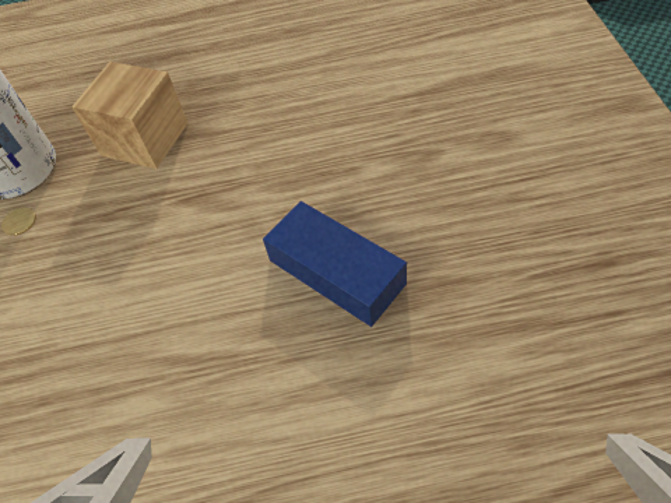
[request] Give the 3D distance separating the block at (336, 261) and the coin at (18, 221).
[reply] 253 millimetres
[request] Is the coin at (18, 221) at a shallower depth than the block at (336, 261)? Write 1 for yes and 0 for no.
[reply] 0
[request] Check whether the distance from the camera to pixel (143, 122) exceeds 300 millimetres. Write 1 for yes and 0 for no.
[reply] 1
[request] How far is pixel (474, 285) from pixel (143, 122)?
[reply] 264 millimetres
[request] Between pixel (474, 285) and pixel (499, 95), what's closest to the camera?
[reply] pixel (474, 285)
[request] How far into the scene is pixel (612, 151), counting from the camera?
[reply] 433 millimetres
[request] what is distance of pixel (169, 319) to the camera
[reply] 388 millimetres
